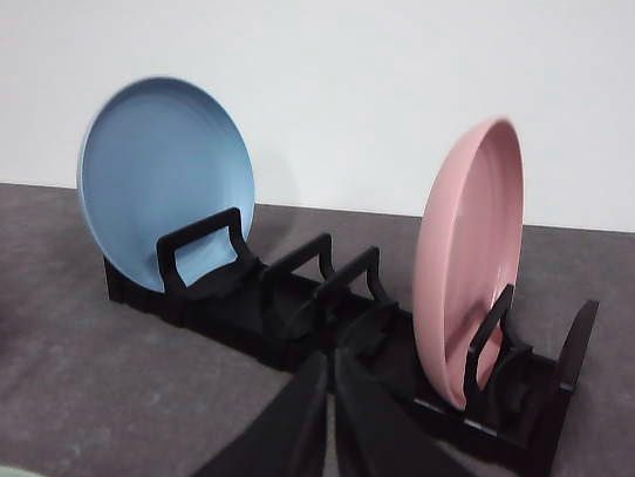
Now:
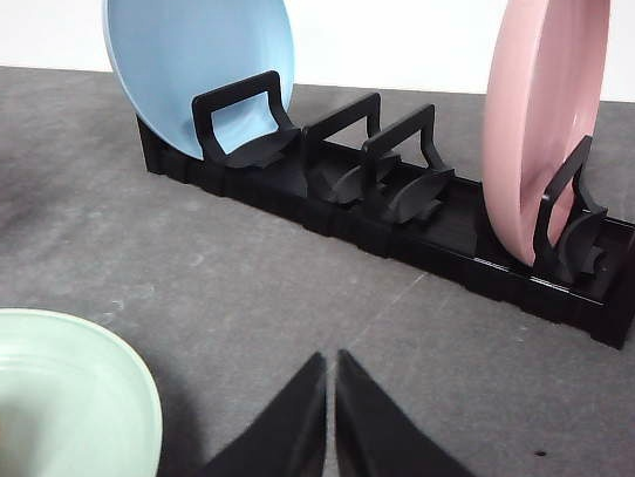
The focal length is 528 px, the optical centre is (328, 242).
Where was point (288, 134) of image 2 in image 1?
[247, 263]
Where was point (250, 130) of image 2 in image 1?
[211, 259]
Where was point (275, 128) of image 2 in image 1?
[235, 257]
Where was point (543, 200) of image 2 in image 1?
[469, 352]
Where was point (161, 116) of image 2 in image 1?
[126, 255]
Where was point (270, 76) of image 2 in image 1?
[231, 214]
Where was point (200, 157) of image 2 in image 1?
[162, 290]
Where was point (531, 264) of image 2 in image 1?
[462, 407]
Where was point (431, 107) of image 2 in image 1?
[376, 250]
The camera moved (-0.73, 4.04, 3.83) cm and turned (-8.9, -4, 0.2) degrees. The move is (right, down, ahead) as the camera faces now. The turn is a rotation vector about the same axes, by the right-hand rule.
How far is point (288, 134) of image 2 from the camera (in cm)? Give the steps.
Same point in image 1: (247, 263)
Lens distortion: small
With the camera's turn undone = (247, 263) rotated by (8.9, 4, -0.2) degrees = (284, 181)
Disparity in y = 181 - 134 = 47 px
Pixels from centre = 181 - 242 = -61 px
Depth = (focal length * move down - pixels from centre * move ahead) / disparity = (528 * 4.04 - (-61) * 3.83) / 47 = (2133.12 - (-233.63)) / 47 = 2366.75 / 47 = 50.4 cm
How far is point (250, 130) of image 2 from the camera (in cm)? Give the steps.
Same point in image 1: (211, 259)
Lens distortion: small
With the camera's turn undone = (211, 259) rotated by (8.9, 4, -0.2) degrees = (248, 177)
Disparity in y = 177 - 130 = 47 px
Pixels from centre = 177 - 242 = -65 px
Depth = (focal length * move down - pixels from centre * move ahead) / disparity = (528 * 4.04 - (-65) * 3.83) / 47 = (2133.12 - (-248.95)) / 47 = 2382.07 / 47 = 50.7 cm
